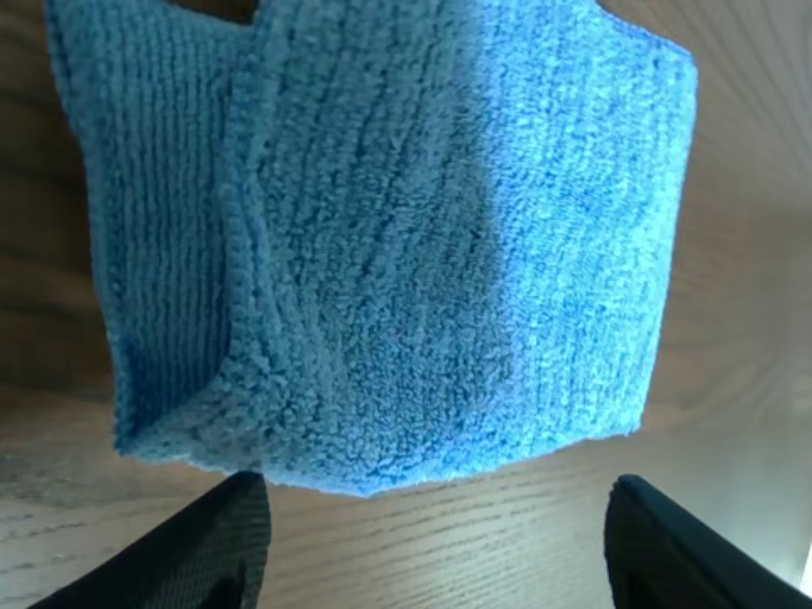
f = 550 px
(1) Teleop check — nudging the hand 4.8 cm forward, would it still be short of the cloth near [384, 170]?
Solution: no
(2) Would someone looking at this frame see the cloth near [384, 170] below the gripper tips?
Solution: no
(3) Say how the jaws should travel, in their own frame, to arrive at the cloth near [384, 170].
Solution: left: 0.8 cm, then up: 4.9 cm, then forward: 3.6 cm
